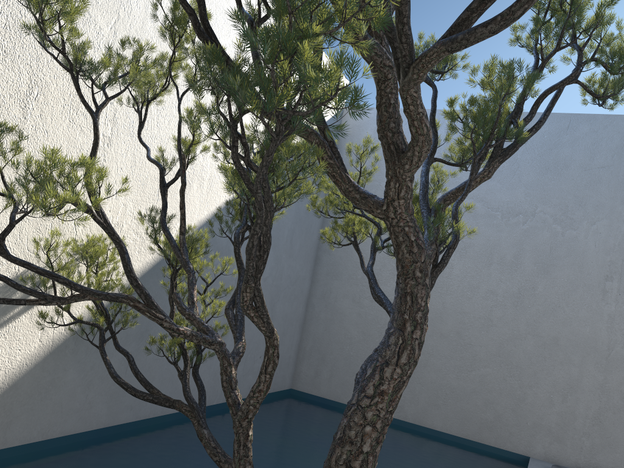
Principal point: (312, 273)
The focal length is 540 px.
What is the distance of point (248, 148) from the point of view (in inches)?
57.1

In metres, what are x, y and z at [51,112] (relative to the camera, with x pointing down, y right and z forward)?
(-0.73, -1.18, 2.43)

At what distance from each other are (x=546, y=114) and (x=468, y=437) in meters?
3.04

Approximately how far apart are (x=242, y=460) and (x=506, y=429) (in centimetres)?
305

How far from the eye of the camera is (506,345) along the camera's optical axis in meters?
4.37

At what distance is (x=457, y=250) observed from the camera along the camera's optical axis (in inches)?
182

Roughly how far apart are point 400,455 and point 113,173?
2.62 metres

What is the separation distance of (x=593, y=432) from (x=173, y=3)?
3990 millimetres

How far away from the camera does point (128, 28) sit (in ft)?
9.00

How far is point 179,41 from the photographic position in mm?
2313

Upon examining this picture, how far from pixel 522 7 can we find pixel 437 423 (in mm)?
4015

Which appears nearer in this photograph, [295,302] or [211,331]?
[211,331]

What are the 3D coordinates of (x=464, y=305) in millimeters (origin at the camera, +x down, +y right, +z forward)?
(274, 1282, 4545)

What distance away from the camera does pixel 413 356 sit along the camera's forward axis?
1.76 meters

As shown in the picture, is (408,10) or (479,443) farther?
(479,443)

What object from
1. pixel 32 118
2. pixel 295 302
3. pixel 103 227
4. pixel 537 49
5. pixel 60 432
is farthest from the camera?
pixel 295 302

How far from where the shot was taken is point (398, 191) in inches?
70.5

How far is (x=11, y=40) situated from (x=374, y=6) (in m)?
1.85

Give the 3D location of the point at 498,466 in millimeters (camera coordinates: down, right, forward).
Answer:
(1420, 1367, 3958)

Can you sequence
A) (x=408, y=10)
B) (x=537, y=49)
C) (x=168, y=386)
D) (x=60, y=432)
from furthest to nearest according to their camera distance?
(x=168, y=386), (x=60, y=432), (x=537, y=49), (x=408, y=10)

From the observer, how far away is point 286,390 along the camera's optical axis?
16.5 feet

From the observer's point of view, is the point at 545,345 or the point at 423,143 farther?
the point at 545,345

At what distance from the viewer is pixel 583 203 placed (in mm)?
4238
